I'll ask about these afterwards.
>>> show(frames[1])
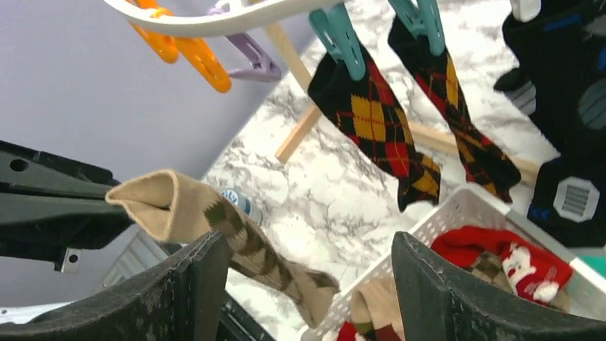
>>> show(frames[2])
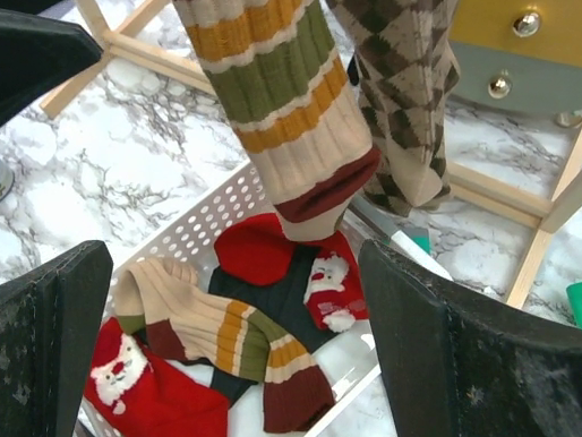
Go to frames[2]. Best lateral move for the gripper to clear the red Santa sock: right.
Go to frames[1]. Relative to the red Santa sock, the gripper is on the left.
